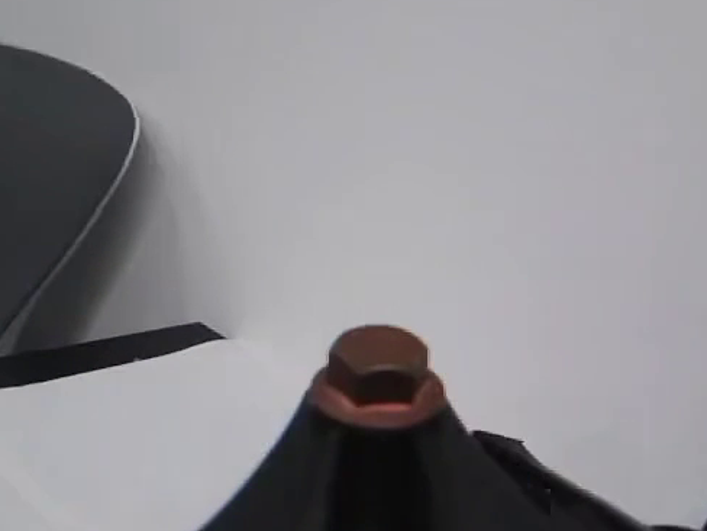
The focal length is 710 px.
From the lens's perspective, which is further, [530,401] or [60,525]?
[530,401]

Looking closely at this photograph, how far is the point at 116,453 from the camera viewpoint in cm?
62.2

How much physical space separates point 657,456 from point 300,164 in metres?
0.50

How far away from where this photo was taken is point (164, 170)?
98.2 centimetres

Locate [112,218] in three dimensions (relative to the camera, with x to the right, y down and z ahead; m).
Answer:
(-0.348, -0.068, 1.043)

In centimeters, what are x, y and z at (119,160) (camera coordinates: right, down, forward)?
(-30.2, -13.6, 93.1)

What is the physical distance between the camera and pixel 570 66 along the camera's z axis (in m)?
0.68

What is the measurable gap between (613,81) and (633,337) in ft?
0.79

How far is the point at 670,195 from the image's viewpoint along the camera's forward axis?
0.65 meters

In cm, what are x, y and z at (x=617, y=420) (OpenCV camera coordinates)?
(25.6, 15.0, 69.6)

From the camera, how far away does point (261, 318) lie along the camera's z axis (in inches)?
36.05

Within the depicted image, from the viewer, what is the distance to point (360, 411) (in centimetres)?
9.9

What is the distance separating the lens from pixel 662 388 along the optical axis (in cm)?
67.2

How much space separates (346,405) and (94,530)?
0.49 meters

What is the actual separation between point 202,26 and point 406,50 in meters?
0.30

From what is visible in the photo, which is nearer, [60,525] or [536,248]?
[60,525]

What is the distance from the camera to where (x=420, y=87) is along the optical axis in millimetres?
766

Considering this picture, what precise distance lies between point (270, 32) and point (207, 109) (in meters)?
0.14

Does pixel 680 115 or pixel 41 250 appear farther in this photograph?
pixel 41 250

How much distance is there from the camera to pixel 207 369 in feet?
2.69

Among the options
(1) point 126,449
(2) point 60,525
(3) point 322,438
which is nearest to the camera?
(3) point 322,438

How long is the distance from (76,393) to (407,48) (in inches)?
19.12

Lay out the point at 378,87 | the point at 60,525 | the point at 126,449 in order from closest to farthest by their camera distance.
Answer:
the point at 60,525, the point at 126,449, the point at 378,87
